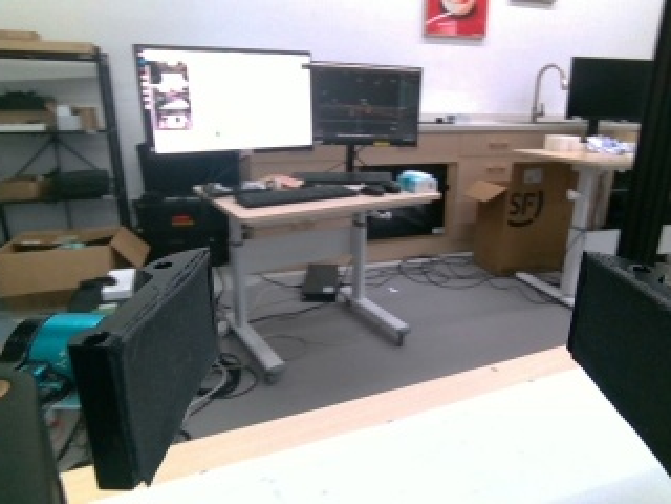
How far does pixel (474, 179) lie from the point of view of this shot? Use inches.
The depth is 112.0 in.
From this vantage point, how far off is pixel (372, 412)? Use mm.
I'd estimate 527 mm.
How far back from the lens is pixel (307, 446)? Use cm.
Around 45.7 cm.
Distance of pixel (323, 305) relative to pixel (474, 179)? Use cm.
About 132.7 cm apart.
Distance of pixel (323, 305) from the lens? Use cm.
Its depth is about 224.0 cm.
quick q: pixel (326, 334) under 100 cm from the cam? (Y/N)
N
